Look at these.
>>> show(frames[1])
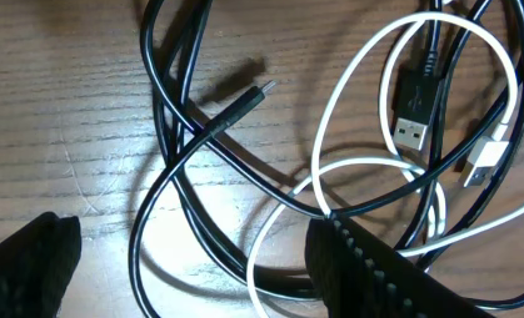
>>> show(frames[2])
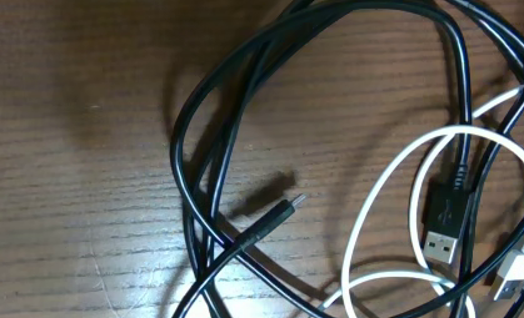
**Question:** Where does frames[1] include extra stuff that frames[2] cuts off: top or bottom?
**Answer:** Bottom.

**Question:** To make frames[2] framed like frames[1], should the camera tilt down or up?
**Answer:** Down.

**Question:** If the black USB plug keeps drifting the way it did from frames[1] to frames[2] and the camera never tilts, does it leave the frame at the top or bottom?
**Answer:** Bottom.

